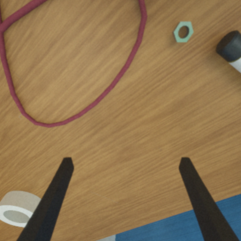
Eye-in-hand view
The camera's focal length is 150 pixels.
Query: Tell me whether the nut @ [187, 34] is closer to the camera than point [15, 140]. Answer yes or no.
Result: Yes
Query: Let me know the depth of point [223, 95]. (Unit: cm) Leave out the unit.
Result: 11.1
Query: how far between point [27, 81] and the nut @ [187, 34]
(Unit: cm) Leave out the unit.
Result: 11.2
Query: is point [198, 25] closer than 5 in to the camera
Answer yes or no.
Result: Yes
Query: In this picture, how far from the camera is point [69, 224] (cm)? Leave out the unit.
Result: 22.1
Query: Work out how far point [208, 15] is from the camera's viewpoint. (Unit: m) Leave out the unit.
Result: 0.090
